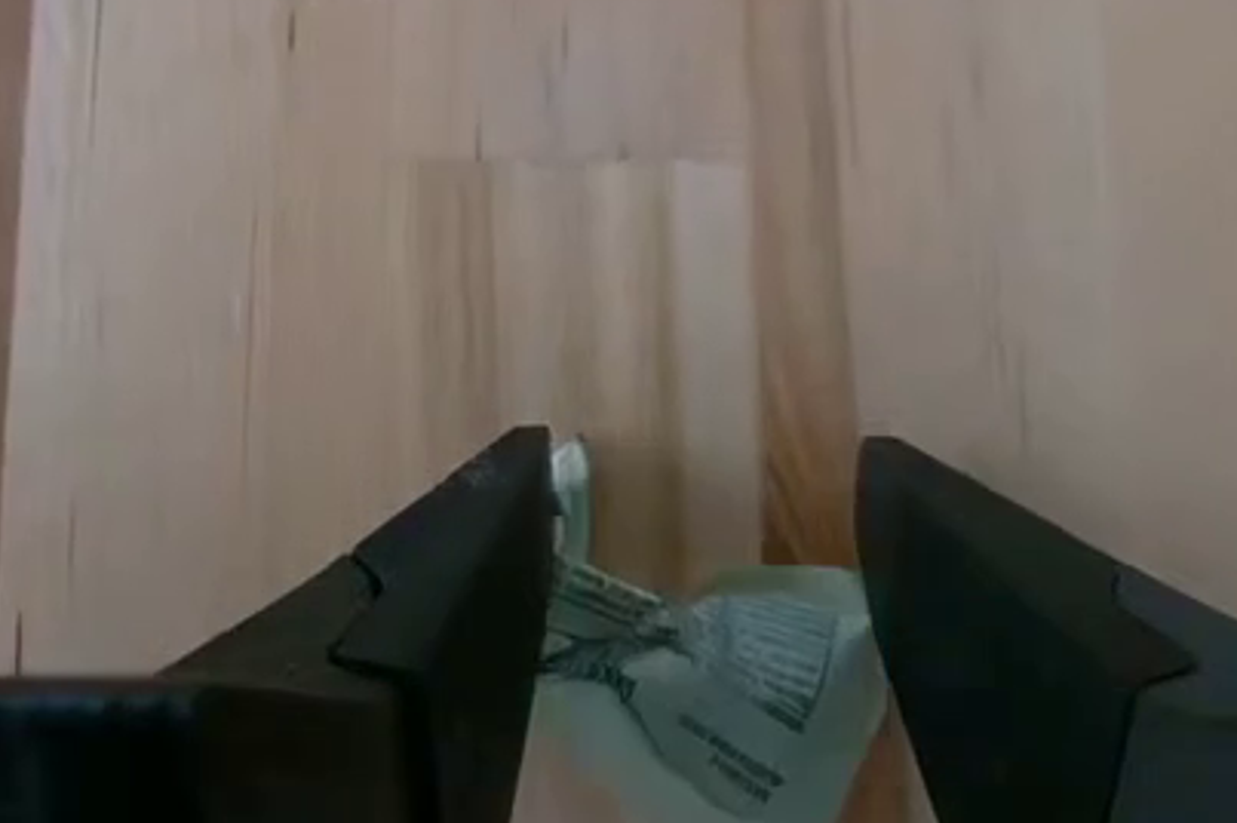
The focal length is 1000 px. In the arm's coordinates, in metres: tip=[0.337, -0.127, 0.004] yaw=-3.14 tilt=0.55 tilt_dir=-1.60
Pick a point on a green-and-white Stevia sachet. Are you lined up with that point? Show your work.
Green-and-white Stevia sachet: at (722, 677)
Where the gripper would land: (710, 491)
Error right in the picture: about 0.001 m
Error up in the picture: about -0.021 m
Picture right, in the arm's axes = (cos(yaw), sin(yaw)) = (cos(-3.14), sin(-3.14)) = (-1.000, -0.002)
Picture up, in the arm's axes = (-sin(yaw), cos(yaw)) = (0.002, -1.000)
Move = error right * picture right + error up * picture up = 0.001 * (-1.000, -0.002) + (-0.021) * (0.002, -1.000) = (-0.001, 0.021) m
Target = tip + move = (0.337, -0.127) + (-0.001, 0.021) = (0.336, -0.106) m
Length of the move = sqrt((-0.001)^2 + 0.021^2) = 0.021 m
Lined up (within 0.02 m)? 0.021 >= 0.02, so no
